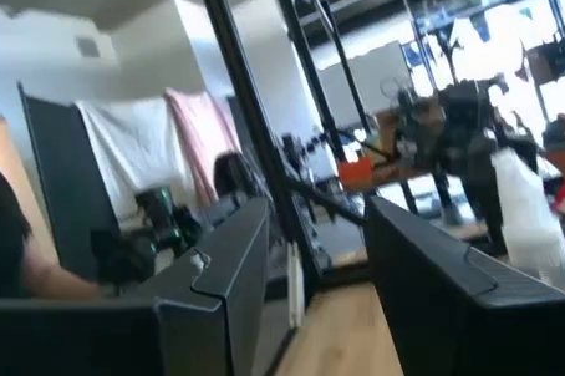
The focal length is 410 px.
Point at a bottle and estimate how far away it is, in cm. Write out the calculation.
Position in the image: (543, 257)
Opposite edges: (506, 246), (555, 217)
Apparent size = sqrt((555 - 506)^2 + (246 - 217)^2) = 57 px
Actual size: about 3.3 cm
Depth = focal length * actual size / apparent size = 410 * 3.3 / 57 = 23.7 cm
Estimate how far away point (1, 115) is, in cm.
320.1
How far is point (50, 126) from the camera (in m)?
2.34
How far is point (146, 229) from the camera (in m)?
0.84
